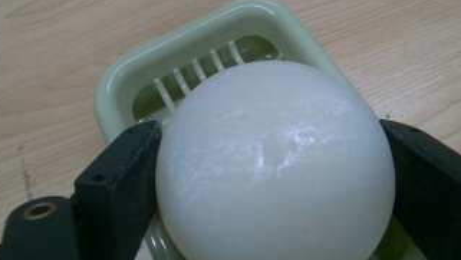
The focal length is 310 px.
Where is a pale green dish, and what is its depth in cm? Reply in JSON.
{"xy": [253, 32], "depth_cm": 13.1}
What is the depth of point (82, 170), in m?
0.138
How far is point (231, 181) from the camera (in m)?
0.070
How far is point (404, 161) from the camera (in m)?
0.083
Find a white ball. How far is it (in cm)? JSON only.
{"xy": [276, 164], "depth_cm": 7.0}
